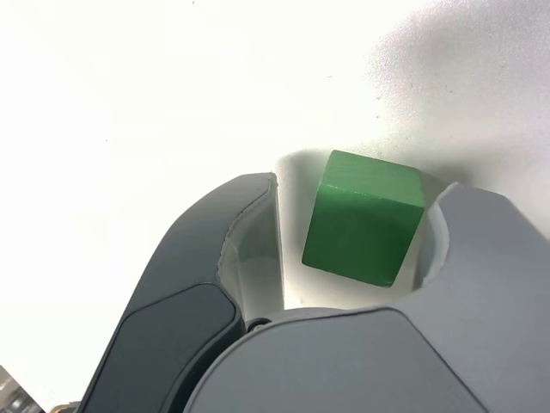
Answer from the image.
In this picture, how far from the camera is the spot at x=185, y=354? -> 6.1 centimetres
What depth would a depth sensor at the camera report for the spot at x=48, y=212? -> 23.7 centimetres
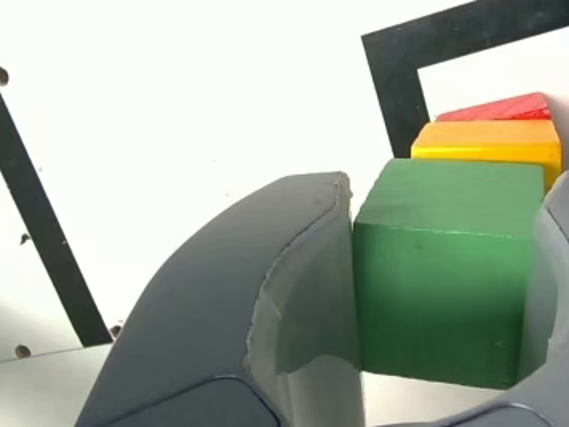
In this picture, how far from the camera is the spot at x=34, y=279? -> 33.5 centimetres
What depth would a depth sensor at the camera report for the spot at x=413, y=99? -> 24.5 centimetres
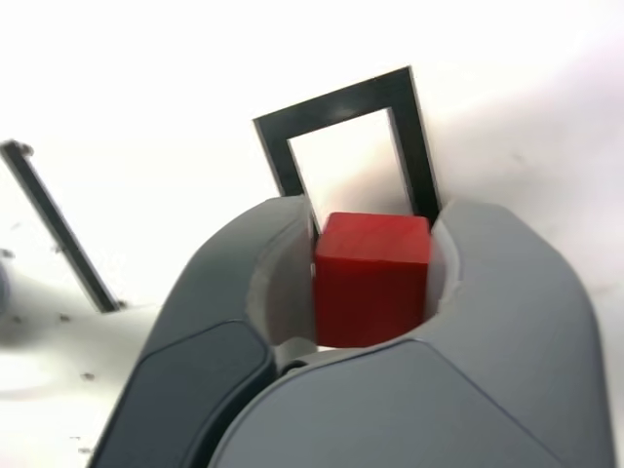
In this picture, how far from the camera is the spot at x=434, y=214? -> 24.1 centimetres
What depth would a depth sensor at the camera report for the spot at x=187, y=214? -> 26.9 centimetres
